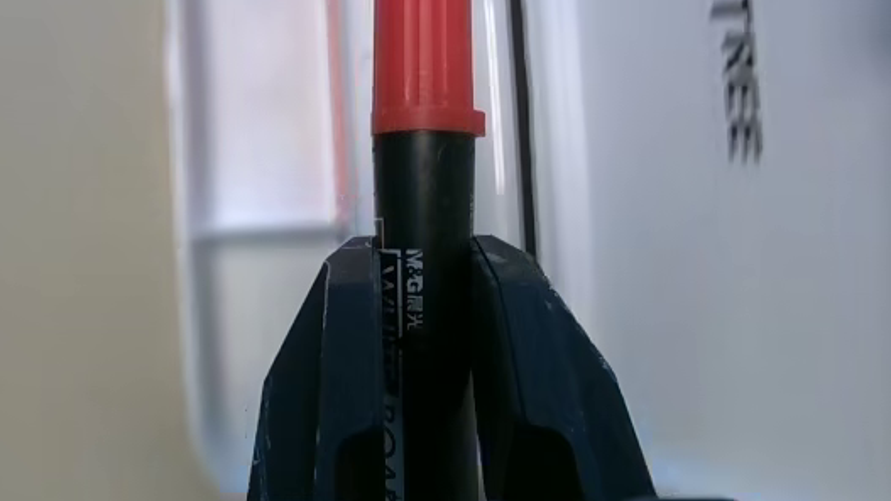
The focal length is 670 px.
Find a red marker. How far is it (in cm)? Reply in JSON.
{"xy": [425, 121], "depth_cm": 11.6}
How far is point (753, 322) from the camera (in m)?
0.129
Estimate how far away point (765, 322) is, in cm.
12.7
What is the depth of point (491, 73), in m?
0.172
